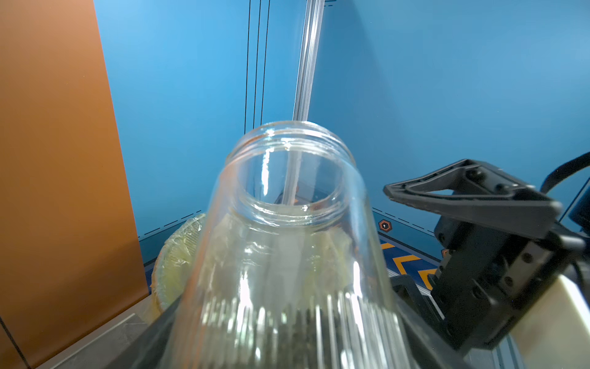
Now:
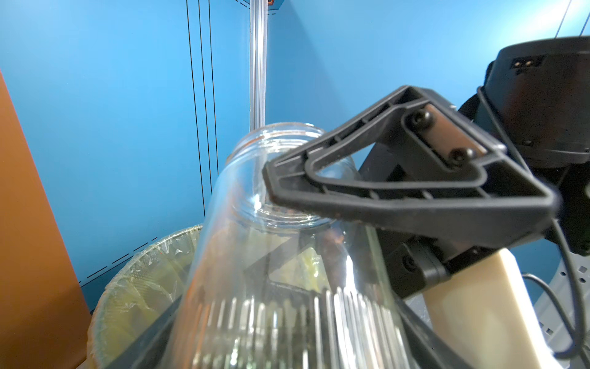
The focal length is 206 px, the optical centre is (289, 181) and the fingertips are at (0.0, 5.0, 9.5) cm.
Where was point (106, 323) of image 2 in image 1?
[165, 271]
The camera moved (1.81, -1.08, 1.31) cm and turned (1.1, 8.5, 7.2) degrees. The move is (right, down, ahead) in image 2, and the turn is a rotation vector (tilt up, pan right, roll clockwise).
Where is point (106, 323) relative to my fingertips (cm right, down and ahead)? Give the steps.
In image 1: (165, 271)
Lens distortion: small
With the camera's turn undone = (165, 271) rotated by (-1.1, -8.5, -7.2) degrees = (132, 304)
Parallax in x = 132 - 106 = 26 px
Pixels from centre = 132 - 289 = -157 px
Depth = (focal length * move right - pixels from centre * move ahead) / parallax = (206 * 1.81 - (-157) * 1.31) / 26 = (372.86 - (-205.67)) / 26 = 578.53 / 26 = 22.3 cm
Right of the camera ≈ -19.8 cm
Down from the camera ≈ 14.5 cm
Offset = (right, down, depth) - fingertips = (-19.8, 14.5, 22.3) - (0.0, 5.0, 9.5) = (-19.8, 9.5, 12.8) cm
If I closed now, would that point be between the fingertips? no
